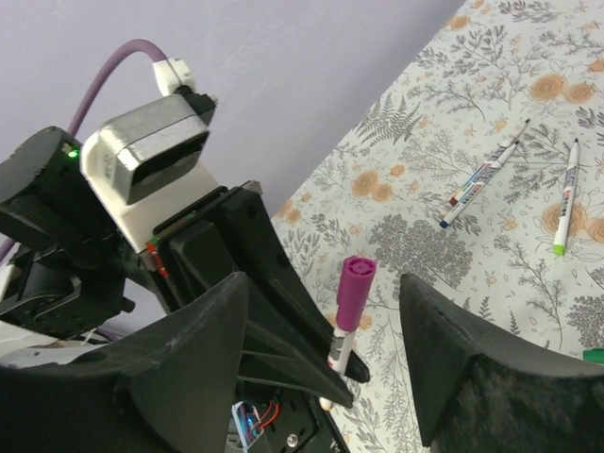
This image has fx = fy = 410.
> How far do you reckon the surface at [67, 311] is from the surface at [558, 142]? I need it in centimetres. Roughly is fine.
About 50 centimetres.
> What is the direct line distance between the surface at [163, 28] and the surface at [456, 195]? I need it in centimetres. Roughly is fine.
About 44 centimetres.
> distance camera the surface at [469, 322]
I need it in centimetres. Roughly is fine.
About 9 centimetres.
